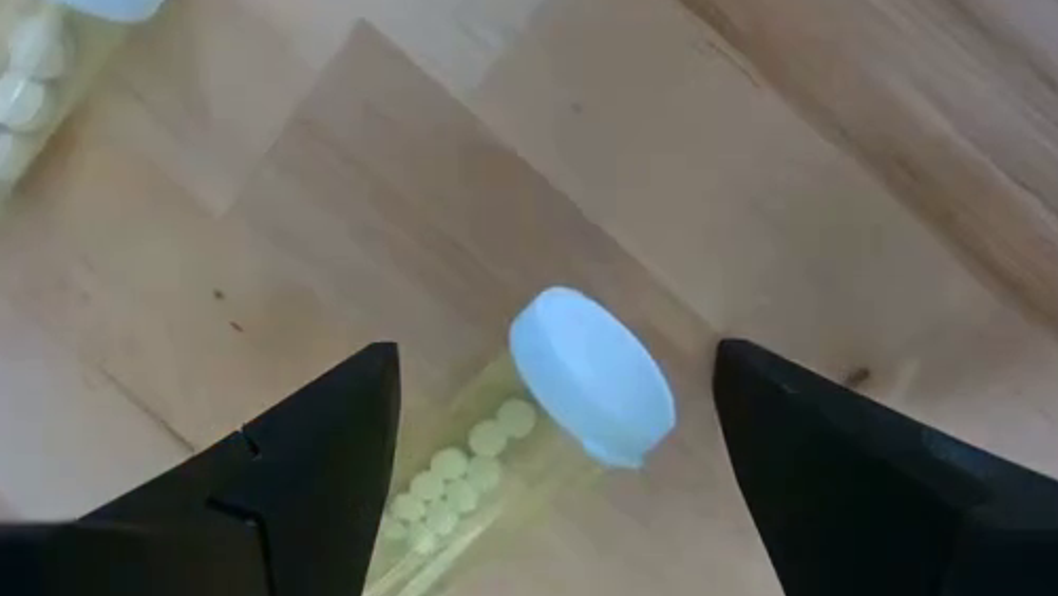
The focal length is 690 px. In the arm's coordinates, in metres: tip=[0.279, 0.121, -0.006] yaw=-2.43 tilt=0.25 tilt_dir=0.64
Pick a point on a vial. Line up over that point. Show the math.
Vial: pixel (505, 455)
Spot straight below the gripper: (576, 374)
Error right in the image ≈ -0.012 m
Error up in the image ≈ -0.016 m
Image right, in the arm's axes = (cos(yaw), sin(yaw)) = (cos(-2.43), sin(-2.43)) = (-0.757, -0.653)
Image up, in the arm's axes = (-sin(yaw), cos(yaw)) = (0.653, -0.757)
Move = error right × image right + error up × image up = -0.012 × (-0.757, -0.653) + (-0.016) × (0.653, -0.757) = (-0.001, 0.020) m
Target = tip + move = (0.279, 0.121) + (-0.001, 0.020) = (0.278, 0.141) m
Distance to move = √((-0.001)² + 0.020²) = 0.02002 m
Lined up already (within 0.02 m)? 0.02002 ≥ 0.02, so no
